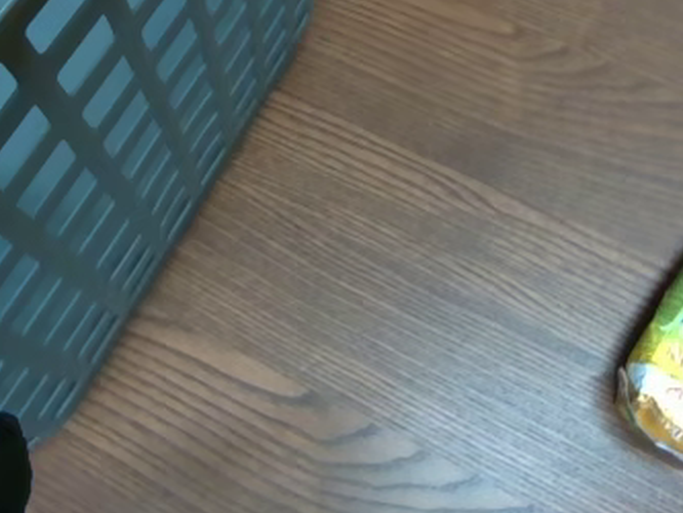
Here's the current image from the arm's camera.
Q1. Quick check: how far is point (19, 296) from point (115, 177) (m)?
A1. Estimated: 0.06 metres.

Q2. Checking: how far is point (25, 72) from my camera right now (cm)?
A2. 20 centimetres.

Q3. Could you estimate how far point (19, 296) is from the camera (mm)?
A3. The camera is 253 millimetres from point (19, 296).

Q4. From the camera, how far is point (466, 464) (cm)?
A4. Somewhere near 37 centimetres.

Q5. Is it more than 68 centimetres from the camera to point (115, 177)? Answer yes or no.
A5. No

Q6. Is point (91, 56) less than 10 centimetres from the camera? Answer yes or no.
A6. No

